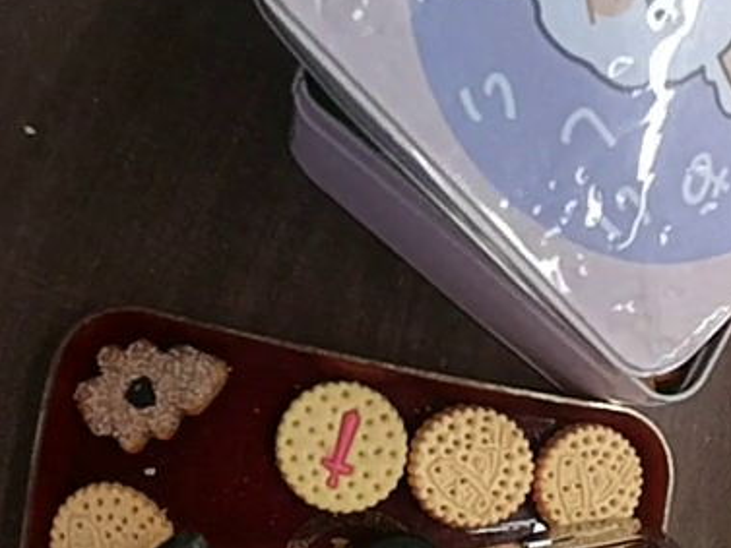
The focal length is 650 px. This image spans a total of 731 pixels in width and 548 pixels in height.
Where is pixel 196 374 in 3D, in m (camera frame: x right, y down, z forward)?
(-0.060, 0.035, 0.225)

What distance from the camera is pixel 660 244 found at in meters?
0.166

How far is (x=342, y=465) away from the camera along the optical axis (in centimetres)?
22.9

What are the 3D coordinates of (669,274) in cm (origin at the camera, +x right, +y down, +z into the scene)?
(8.5, 0.1, 16.9)

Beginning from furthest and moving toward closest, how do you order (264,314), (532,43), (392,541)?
(264,314) → (392,541) → (532,43)

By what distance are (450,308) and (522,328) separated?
3.6cm

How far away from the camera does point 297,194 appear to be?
25.7 cm

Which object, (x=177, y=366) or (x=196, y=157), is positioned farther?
(x=196, y=157)

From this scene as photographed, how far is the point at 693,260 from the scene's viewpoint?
0.168m

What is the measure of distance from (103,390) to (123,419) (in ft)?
0.040

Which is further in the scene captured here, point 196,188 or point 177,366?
point 196,188

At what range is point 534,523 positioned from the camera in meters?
0.237

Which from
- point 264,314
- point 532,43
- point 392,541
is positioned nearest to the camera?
point 532,43

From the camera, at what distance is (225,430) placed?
232 mm

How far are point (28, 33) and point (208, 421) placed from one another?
0.601 feet

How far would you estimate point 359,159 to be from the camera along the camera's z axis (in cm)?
21.2

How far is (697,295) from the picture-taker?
172 mm

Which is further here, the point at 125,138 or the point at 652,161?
the point at 125,138

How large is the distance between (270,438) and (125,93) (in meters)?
0.150

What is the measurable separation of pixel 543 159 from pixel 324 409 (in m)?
0.123

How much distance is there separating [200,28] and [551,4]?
171mm

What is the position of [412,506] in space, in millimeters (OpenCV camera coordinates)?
(16, 88, 236)

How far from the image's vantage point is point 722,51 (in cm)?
15.3
